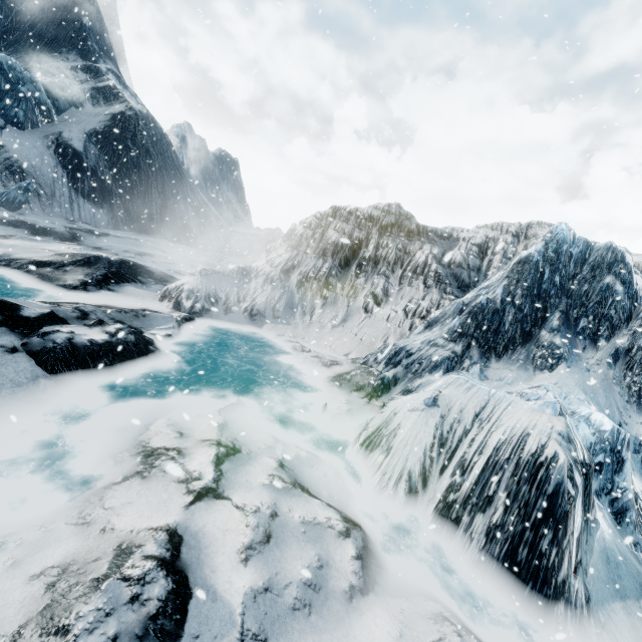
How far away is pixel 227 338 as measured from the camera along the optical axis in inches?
345

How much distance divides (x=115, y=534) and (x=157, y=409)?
7.25 ft

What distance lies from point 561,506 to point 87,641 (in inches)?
166

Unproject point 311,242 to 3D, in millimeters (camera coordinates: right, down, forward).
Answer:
(-368, -3043, 12406)

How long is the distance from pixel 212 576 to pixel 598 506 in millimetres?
4776

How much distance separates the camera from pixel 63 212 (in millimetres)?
20953

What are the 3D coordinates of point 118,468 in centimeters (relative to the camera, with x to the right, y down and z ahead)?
(-218, 159, 346)

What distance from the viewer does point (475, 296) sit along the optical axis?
29.6 ft

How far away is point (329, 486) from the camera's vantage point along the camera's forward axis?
399 cm

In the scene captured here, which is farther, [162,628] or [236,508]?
[236,508]

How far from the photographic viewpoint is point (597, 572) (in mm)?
3395

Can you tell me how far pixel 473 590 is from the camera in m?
3.34

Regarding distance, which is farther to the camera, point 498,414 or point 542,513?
point 498,414

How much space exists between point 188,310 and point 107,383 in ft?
14.0

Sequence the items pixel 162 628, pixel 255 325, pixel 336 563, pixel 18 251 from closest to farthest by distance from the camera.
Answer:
1. pixel 162 628
2. pixel 336 563
3. pixel 255 325
4. pixel 18 251

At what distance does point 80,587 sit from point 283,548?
1.48 metres

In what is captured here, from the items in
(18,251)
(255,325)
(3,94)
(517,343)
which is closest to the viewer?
(517,343)

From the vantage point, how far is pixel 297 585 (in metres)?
2.63

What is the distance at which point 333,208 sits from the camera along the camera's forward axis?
13.0 metres

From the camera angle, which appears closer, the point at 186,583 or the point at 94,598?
the point at 94,598

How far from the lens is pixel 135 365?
5.75 metres

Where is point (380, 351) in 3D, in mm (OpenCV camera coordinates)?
(1464, 750, 7871)

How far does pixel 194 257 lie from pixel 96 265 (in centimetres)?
1034
